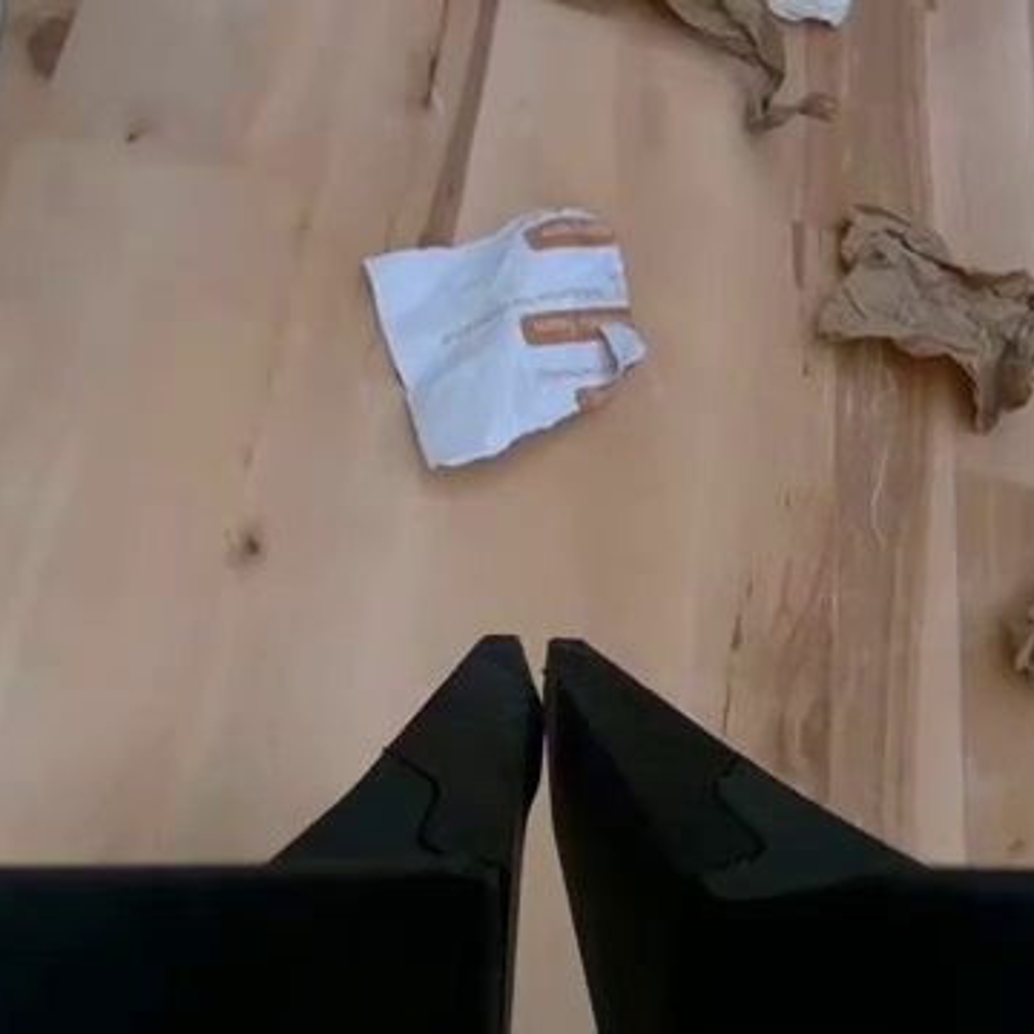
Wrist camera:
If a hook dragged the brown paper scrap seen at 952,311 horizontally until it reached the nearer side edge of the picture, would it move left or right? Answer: Right.
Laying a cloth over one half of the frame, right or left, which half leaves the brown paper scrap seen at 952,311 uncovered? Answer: Left.
